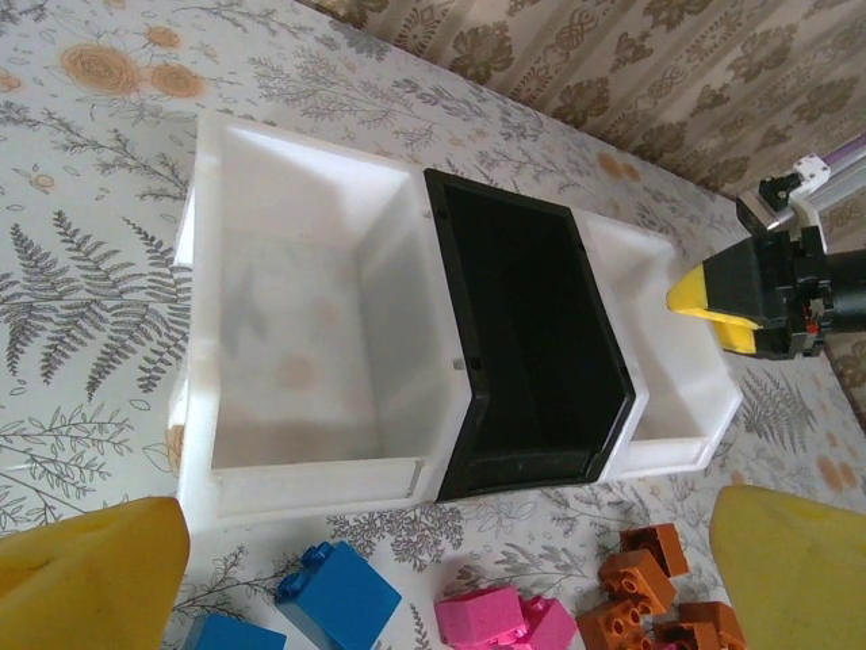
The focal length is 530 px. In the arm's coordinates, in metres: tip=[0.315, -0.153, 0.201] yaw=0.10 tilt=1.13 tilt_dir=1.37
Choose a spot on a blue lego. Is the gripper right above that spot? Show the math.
Blue lego: at (338, 597)
Spot straight below the gripper: (222, 611)
Offset right in the picture ~ 0.041 m
Offset up in the picture ~ 0.004 m
Picture right, in the arm's axes = (cos(yaw), sin(yaw)) = (cos(0.10), sin(0.10)) = (0.995, 0.100)
Picture up, in the arm's axes = (-sin(yaw), cos(yaw)) = (-0.100, 0.995)
Move = offset right * picture right + offset up * picture up = 0.041 * (0.995, 0.100) + 0.004 * (-0.100, 0.995) = (0.040, 0.008) m
Target = tip + move = (0.315, -0.153) + (0.040, 0.008) = (0.355, -0.145) m
Distance to move = sqrt(0.040**2 + 0.008**2) = 0.041 m
Lined up (within 0.02 m)? 0.041 >= 0.02, so no
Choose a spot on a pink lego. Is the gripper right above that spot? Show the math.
Pink lego: at (499, 616)
Spot straight below the gripper: (222, 611)
Offset right in the picture ~ 0.125 m
Offset up in the picture ~ 0.000 m
Picture right, in the arm's axes = (cos(yaw), sin(yaw)) = (cos(0.10), sin(0.10)) = (0.995, 0.100)
Picture up, in the arm's axes = (-sin(yaw), cos(yaw)) = (-0.100, 0.995)
Move = offset right * picture right + offset up * picture up = 0.125 * (0.995, 0.100) + 0.000 * (-0.100, 0.995) = (0.124, 0.013) m
Target = tip + move = (0.315, -0.153) + (0.124, 0.013) = (0.439, -0.140) m
Distance to move = sqrt(0.124**2 + 0.013**2) = 0.125 m
Lined up (within 0.02 m)? 0.125 >= 0.02, so no
